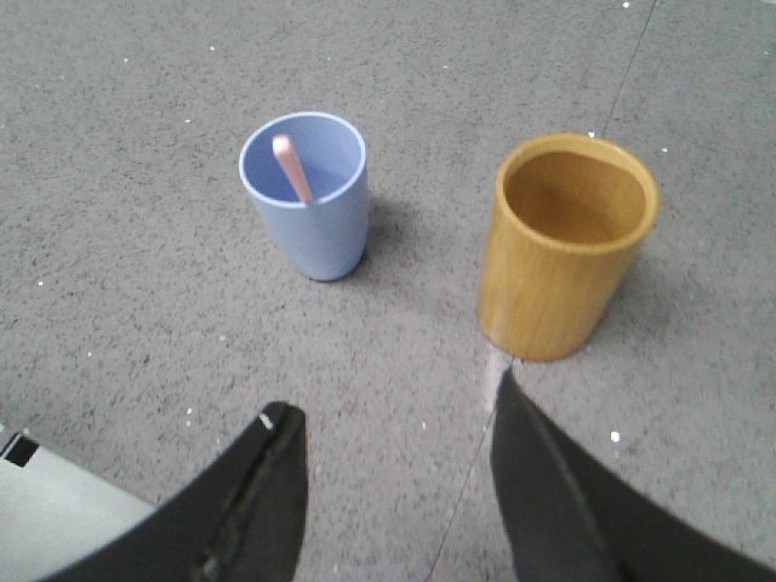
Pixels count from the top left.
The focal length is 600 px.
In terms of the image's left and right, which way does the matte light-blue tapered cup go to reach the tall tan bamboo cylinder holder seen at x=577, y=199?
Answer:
Right
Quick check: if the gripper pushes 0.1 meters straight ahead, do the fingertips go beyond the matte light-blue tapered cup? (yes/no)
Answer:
No
